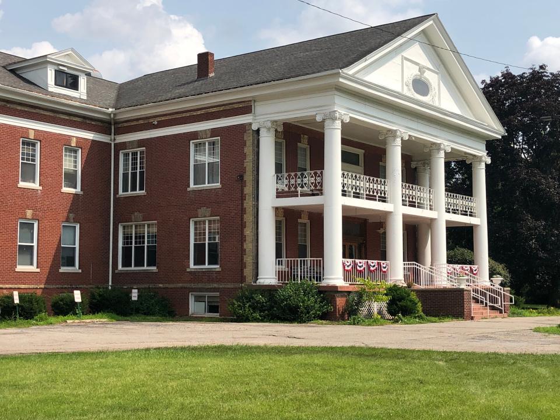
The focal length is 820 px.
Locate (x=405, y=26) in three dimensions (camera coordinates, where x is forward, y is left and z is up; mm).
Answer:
(30953, -4733, 6939)

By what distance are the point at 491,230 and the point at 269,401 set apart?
1394 inches

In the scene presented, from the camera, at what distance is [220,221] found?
29.4 meters

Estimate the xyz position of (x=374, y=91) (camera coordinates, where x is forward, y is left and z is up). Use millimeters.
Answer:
(28266, -3274, 4080)

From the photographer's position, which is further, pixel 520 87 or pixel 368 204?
pixel 520 87

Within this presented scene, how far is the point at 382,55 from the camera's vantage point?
2917 centimetres

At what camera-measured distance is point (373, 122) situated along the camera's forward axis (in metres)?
28.8

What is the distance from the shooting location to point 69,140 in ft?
101

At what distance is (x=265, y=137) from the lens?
28406 millimetres

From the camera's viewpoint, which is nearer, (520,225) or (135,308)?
(135,308)

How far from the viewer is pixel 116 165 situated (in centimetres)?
3234

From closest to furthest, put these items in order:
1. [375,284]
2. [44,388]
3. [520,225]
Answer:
[44,388]
[375,284]
[520,225]

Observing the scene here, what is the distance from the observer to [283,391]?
10.6 meters

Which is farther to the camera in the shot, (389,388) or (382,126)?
(382,126)

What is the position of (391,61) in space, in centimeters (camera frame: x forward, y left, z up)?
(3003, -410, 545)

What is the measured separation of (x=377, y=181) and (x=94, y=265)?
1125cm

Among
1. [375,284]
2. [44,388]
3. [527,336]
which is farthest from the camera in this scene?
[375,284]

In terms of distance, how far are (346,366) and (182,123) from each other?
63.1 ft

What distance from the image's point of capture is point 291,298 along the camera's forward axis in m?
25.8

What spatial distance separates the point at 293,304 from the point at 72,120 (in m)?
11.6

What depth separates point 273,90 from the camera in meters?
27.8

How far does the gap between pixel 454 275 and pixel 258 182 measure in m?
9.05

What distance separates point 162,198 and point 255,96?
568 centimetres
